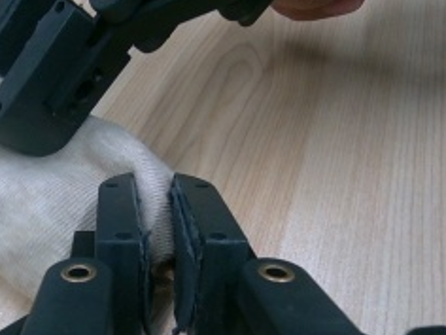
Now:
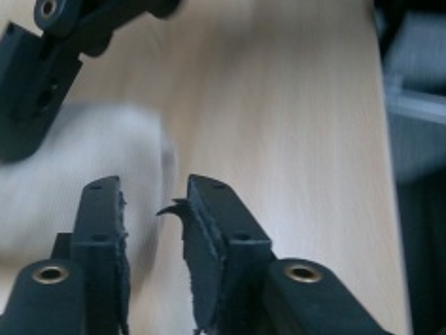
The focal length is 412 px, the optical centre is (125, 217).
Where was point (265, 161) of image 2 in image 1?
[379, 220]
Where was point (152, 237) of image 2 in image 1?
hidden
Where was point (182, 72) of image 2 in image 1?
[284, 103]
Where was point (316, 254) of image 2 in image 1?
out of view
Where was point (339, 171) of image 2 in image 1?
out of view
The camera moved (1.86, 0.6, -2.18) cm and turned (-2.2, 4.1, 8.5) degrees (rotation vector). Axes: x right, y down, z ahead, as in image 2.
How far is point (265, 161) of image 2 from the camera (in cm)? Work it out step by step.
Same point in image 1: (379, 220)
Lens distortion: small
Without the rotation = (379, 220) rotated by (2.2, -4.1, -8.5) degrees = (337, 170)
Parallax in x = 337 - 265 = 72 px
Pixels from centre = 337 - 125 = 212 px
Depth = (focal length * move right - pixels from centre * move ahead) / parallax = (412 * 1.86 - 212 * (-2.18)) / 72 = (766.32 - (-462.16)) / 72 = 1228.48 / 72 = 17.1 cm
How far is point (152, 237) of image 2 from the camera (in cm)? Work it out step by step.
Same point in image 1: hidden, so can't triangulate
Depth ~ 13.3 cm
